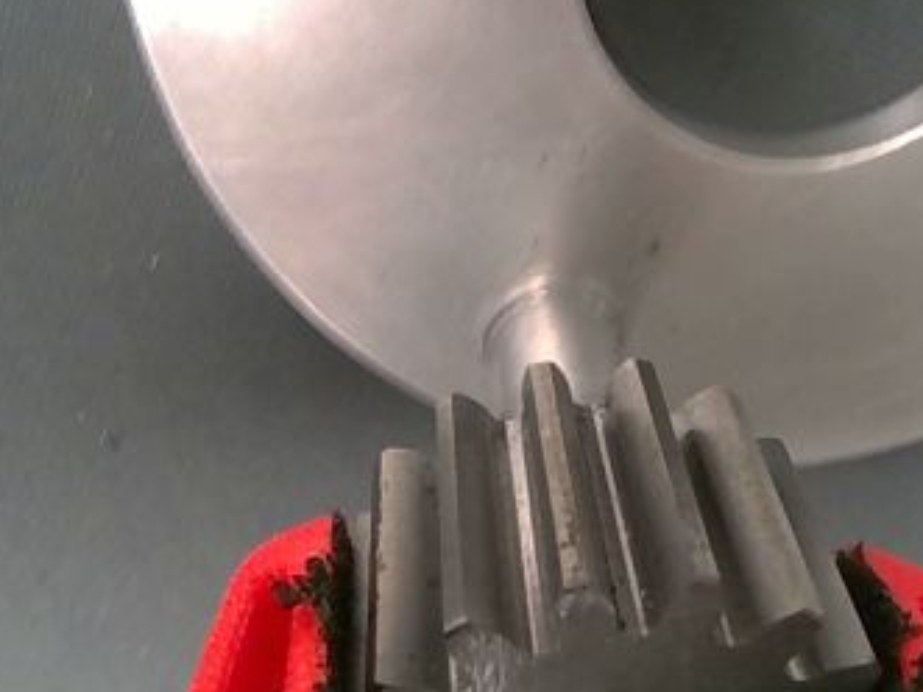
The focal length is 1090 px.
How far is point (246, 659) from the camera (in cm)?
7.8
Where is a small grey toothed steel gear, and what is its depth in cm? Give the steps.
Pixel: (617, 671)
Edges: (361, 636), (861, 630)
Span in pixels = sqrt((861 - 361)^2 + (636 - 630)^2) = 500 px
Physical span ≈ 3.6 cm
Distance = focal length * physical span / span in pixels = 1090 * 3.6 / 500 = 7.8 cm
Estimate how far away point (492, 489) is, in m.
0.082
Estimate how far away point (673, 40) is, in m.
0.112
